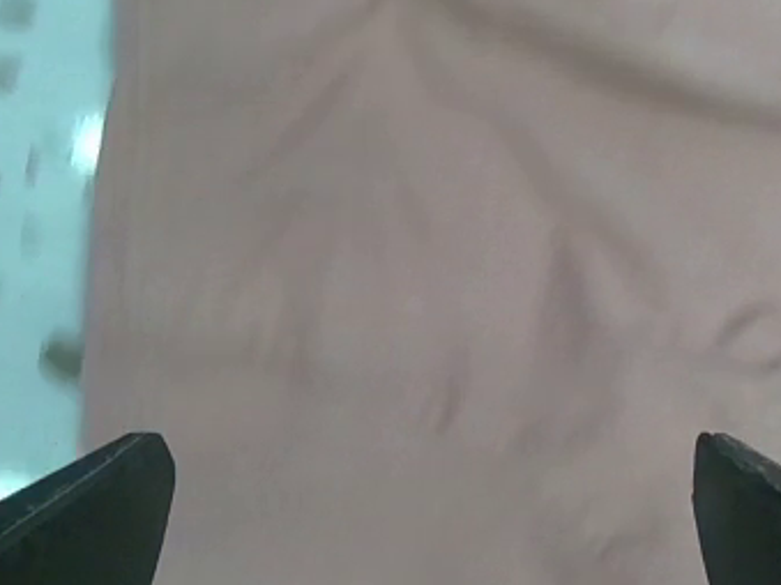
[INFO] tool tip to the cloth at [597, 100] along axis: 176mm
[INFO] the cloth offset left or right of the gripper: Right by 50mm
